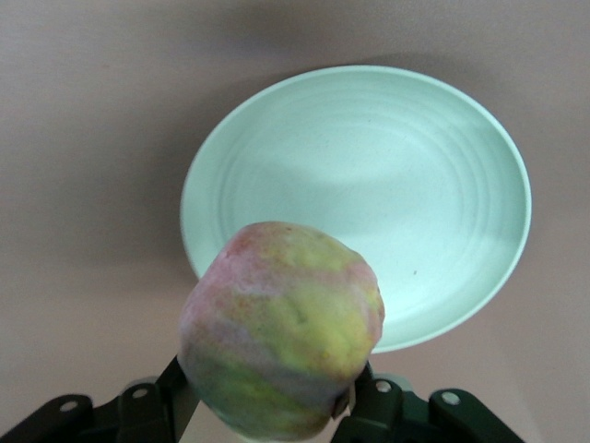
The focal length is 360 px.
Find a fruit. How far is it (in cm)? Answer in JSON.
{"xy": [281, 318], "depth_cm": 11.4}
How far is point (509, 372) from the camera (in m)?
0.344
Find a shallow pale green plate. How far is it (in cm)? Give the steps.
Position in the image: (375, 156)
Endpoints: (213, 131), (516, 263)
Apparent size = sqrt((516 - 213)^2 + (263 - 131)^2) = 331 px
Physical size ≈ 22.4 cm
Distance from the camera = focal length * physical size / apparent size = 360 * 22.4 / 331 = 24.4 cm
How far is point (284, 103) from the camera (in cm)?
21.5
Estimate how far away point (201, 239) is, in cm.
26.4
